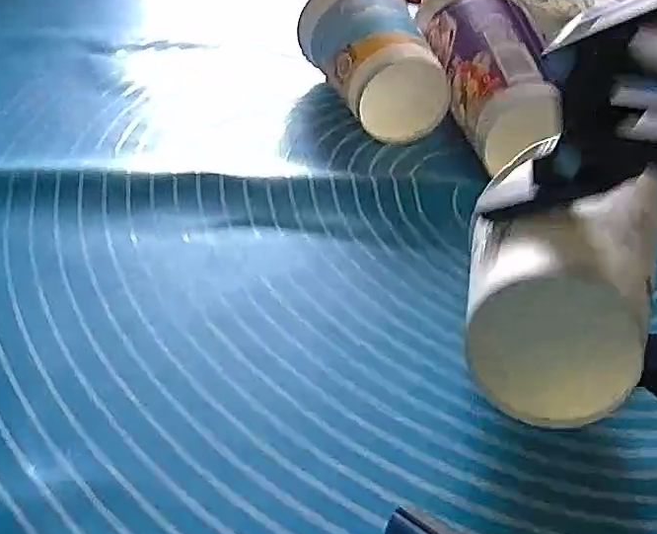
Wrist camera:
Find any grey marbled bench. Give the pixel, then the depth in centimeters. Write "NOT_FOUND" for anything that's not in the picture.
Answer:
NOT_FOUND
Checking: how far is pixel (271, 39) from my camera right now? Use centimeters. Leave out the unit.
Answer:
46.4
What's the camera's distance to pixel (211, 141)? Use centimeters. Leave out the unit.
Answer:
33.4
